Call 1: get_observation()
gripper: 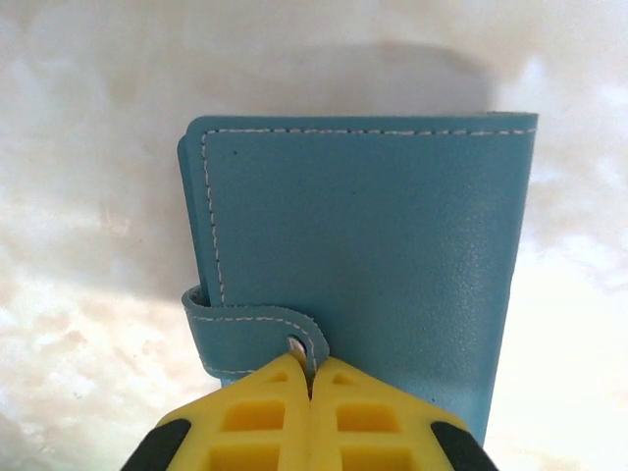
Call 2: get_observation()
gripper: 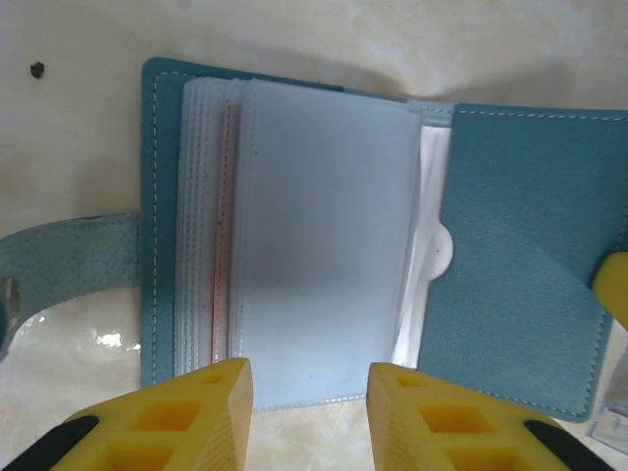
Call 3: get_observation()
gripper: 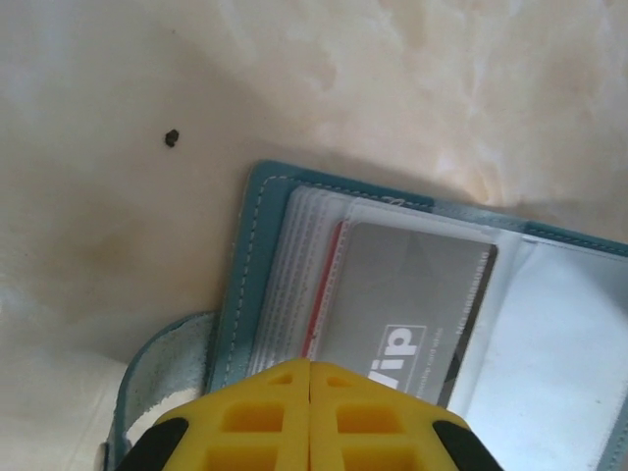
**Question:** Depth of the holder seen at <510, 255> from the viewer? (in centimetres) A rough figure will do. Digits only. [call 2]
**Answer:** 13

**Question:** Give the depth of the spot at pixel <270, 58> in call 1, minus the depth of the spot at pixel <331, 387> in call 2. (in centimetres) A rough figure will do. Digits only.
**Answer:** -4

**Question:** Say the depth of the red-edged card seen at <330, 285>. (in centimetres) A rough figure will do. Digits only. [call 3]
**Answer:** 10

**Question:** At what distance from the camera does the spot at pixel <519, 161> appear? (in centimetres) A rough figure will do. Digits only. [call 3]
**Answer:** 13

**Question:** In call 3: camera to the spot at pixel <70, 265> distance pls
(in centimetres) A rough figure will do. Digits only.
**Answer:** 8

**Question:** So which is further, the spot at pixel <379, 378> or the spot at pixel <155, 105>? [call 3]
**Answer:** spot at pixel <379, 378>

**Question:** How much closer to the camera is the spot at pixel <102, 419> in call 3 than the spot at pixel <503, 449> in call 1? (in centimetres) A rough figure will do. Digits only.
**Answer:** 3

